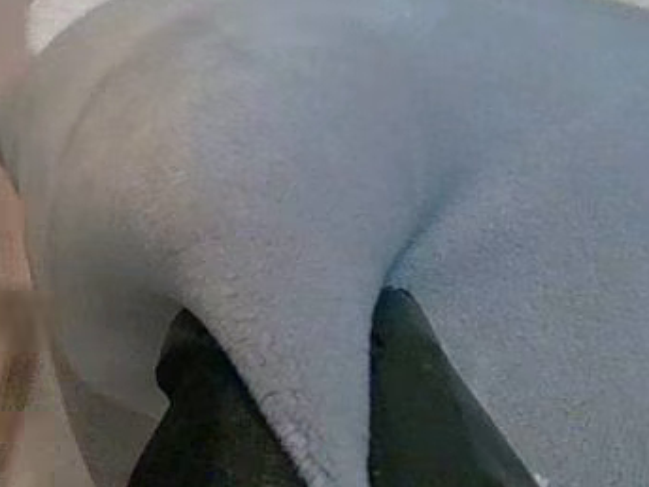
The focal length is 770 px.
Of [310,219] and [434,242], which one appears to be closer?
[310,219]

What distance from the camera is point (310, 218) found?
0.076 m

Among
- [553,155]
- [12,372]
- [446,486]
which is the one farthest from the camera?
[12,372]

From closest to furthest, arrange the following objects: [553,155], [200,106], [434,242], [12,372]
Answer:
1. [200,106]
2. [434,242]
3. [553,155]
4. [12,372]

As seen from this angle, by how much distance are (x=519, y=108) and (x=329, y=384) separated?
8.2 centimetres

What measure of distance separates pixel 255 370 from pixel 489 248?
57 millimetres

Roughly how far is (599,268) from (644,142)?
0.109 ft

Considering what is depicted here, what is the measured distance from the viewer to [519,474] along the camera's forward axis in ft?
0.220

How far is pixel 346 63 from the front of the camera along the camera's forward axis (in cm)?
10.9

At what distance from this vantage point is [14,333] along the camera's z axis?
0.360 m

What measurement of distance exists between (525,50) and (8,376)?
0.282m

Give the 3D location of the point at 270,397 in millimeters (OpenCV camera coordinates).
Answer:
(-5, 13, 64)

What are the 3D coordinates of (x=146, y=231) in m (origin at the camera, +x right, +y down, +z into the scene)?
(-0.019, -0.001, 0.079)

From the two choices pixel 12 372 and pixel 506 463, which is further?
pixel 12 372

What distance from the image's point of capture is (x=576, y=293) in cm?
11.4

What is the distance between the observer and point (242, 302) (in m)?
0.068

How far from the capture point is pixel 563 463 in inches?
3.76

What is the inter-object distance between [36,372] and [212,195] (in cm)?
30.7

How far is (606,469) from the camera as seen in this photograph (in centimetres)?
9.7

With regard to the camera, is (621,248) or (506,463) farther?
(621,248)

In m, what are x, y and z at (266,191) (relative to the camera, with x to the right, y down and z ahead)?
(-0.006, -0.005, 0.077)

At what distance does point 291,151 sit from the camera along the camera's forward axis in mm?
83
